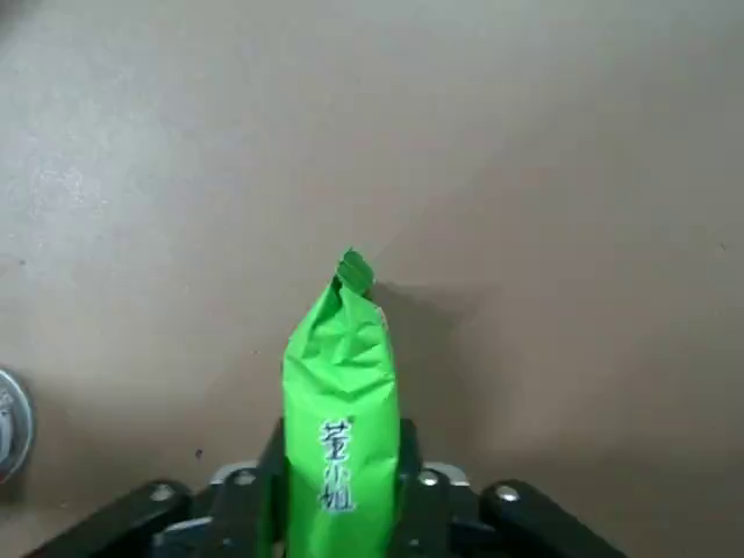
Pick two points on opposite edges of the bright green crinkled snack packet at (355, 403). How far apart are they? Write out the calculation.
True span: about 3.1 cm
Endpoints: (283, 405), (396, 403)
Span in pixels = sqrt((396 - 283)^2 + (405 - 403)^2) = 113 px
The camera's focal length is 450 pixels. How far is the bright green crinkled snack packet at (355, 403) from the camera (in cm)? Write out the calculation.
Distance = focal length * true span / span in pixels = 450 * 3.1 / 113 = 12.3 cm
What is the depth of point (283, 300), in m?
0.177
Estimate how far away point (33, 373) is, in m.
0.175
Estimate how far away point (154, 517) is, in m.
0.097
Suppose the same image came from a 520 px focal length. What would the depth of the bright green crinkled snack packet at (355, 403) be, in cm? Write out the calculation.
Distance = focal length * true span / span in pixels = 520 * 3.1 / 113 = 14.3 cm
